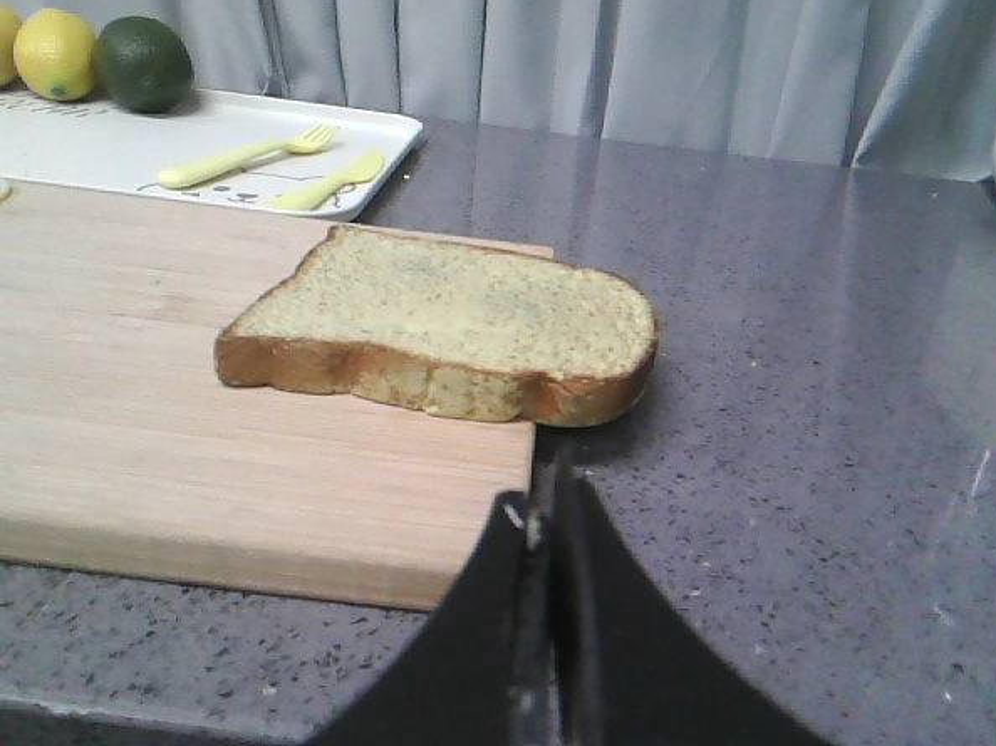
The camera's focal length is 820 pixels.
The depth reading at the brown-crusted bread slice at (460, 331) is 0.285 metres.
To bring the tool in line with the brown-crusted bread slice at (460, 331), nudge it left.
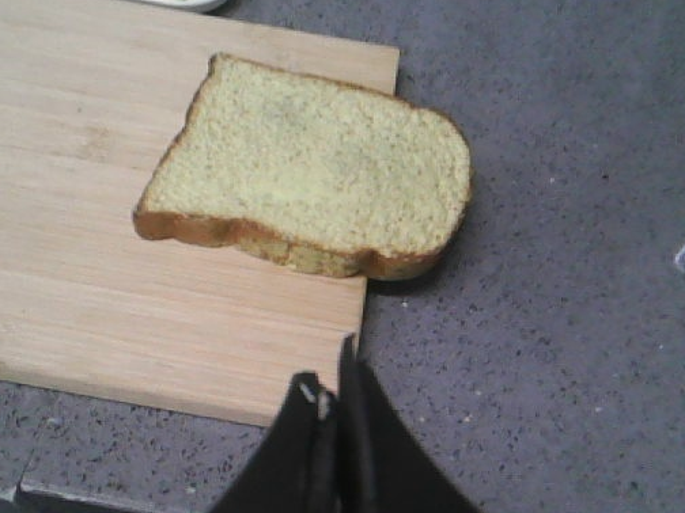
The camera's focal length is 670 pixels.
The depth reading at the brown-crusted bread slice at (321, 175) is 0.307 metres.
